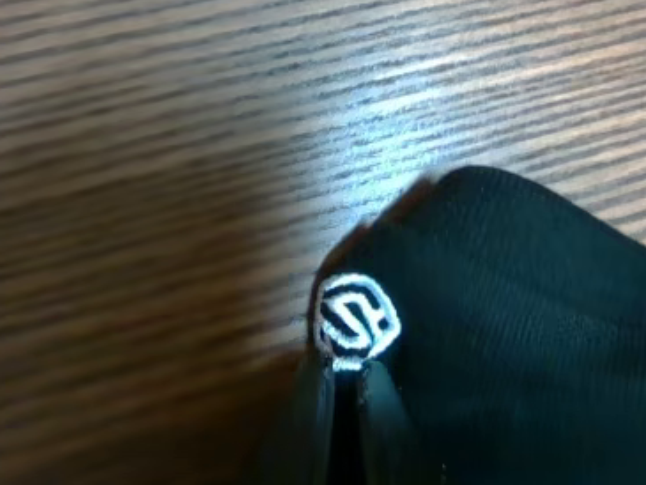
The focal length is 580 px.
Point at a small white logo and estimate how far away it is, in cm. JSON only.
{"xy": [354, 312], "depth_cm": 9.1}
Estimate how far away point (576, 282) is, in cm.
9.5
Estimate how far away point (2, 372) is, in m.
0.091
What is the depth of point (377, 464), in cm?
6.1
